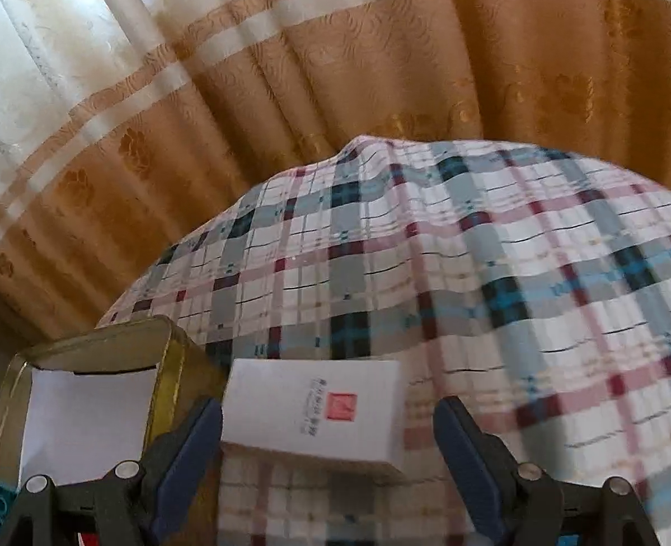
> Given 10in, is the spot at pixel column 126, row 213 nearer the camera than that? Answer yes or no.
No.
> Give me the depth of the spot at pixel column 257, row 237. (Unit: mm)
235mm.
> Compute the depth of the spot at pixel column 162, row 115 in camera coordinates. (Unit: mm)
413mm.
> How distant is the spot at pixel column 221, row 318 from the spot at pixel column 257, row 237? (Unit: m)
0.064m.
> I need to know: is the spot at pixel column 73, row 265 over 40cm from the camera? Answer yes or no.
Yes.
